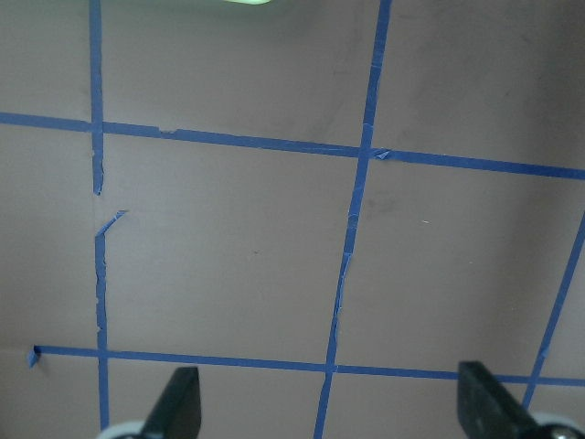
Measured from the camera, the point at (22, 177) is 15in away.
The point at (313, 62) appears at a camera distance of 14in.
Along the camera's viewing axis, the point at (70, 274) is 16in out.
